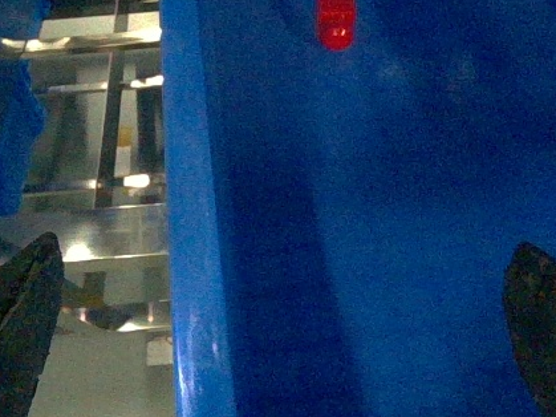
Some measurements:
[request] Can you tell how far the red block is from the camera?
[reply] About 453 mm
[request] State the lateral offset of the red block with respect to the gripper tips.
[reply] Right: 71 mm
